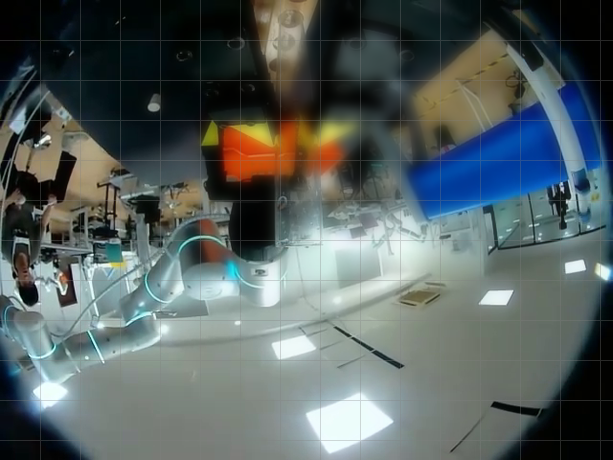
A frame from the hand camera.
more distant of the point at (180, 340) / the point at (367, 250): point at (367, 250)
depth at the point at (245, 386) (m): 1.75
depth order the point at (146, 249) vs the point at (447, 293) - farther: point at (447, 293)
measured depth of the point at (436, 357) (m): 1.48
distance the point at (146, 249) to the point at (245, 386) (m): 1.98
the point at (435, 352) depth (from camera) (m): 1.59
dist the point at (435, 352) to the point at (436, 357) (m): 0.12
